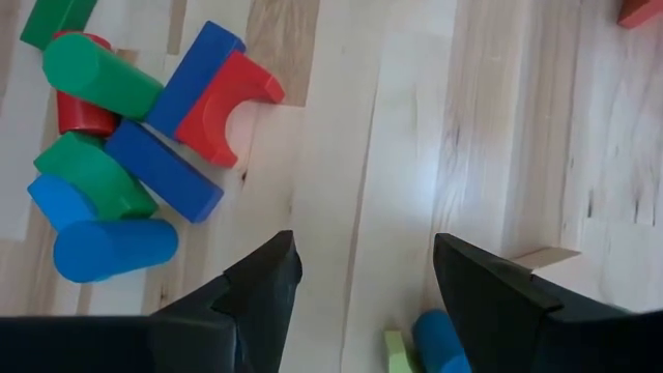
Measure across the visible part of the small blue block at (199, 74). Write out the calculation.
True size ≈ 7.4 cm
Edges: (162, 131), (228, 31)
Size in pixels = √((228 − 162)² + (131 − 31)²) = 120 px
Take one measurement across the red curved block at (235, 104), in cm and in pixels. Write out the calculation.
True size ≈ 6.0 cm
Edges: (199, 154), (262, 68)
Size in pixels = √((262 − 199)² + (154 − 68)²) = 107 px
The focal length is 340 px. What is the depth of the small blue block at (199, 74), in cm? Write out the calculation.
Distance from the camera = focal length × true size / size in pixels = 340 × 7.4 / 120 = 21.0 cm
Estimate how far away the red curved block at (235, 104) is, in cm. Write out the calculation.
Distance from the camera = focal length × true size / size in pixels = 340 × 6.0 / 107 = 19.1 cm
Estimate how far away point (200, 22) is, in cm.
22.3
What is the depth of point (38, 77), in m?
0.229
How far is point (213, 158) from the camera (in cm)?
18.9
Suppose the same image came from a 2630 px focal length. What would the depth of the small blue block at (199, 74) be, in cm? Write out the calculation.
Distance from the camera = focal length × true size / size in pixels = 2630 × 7.4 / 120 = 162.2 cm
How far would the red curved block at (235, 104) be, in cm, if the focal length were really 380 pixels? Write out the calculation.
Distance from the camera = focal length × true size / size in pixels = 380 × 6.0 / 107 = 21.3 cm
